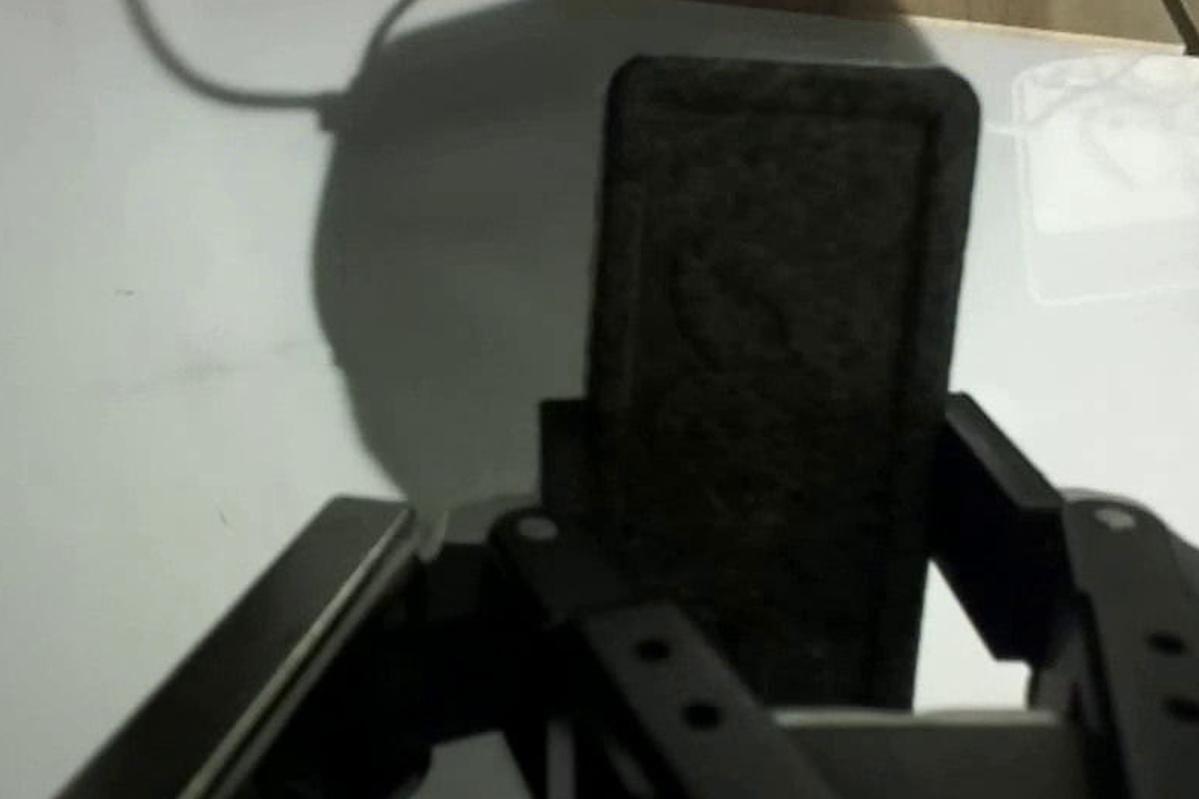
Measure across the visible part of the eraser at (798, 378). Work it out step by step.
Real size: about 4.8 cm
Opposite edges: (588, 353), (944, 396)
Size in pixels = sqrt((944 - 588)^2 + (396 - 353)^2) = 359 px
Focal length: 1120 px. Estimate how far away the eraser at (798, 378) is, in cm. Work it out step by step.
Depth = focal length * real size / size in pixels = 1120 * 4.8 / 359 = 15.0 cm
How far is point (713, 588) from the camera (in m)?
0.155
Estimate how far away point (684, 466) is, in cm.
15.3
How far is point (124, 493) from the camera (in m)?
0.342
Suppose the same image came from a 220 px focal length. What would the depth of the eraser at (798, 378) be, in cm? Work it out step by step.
Depth = focal length * real size / size in pixels = 220 * 4.8 / 359 = 2.9 cm
